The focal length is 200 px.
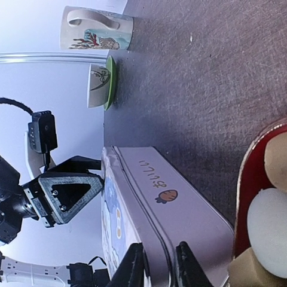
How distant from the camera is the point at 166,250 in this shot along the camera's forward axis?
92 mm

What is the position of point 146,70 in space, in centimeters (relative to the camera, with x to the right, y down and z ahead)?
(0.3, -10.1, 27.1)

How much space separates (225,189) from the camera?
12.0cm

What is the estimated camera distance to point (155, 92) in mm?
238

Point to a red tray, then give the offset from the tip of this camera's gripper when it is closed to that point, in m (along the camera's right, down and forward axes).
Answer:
(249, 173), offset (0.038, -0.041, -0.013)

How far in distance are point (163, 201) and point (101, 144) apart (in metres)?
0.646

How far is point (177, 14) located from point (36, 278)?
0.619 metres

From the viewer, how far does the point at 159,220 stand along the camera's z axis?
0.116 meters

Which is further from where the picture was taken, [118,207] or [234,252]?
[118,207]

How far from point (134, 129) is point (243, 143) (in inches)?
9.07

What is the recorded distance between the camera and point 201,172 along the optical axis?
0.485 ft

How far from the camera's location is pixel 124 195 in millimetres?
142

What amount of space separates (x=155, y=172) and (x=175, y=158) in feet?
0.082

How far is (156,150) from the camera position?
0.230 m

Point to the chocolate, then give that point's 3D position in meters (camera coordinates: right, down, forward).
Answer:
[279, 231], at (0.052, 0.034, 0.061)

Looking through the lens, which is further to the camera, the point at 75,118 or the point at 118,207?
the point at 75,118

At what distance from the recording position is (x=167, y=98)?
206 mm

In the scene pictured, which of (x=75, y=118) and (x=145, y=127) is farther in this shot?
(x=75, y=118)

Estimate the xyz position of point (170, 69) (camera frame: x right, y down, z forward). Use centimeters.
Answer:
(2.7, -7.6, 19.8)
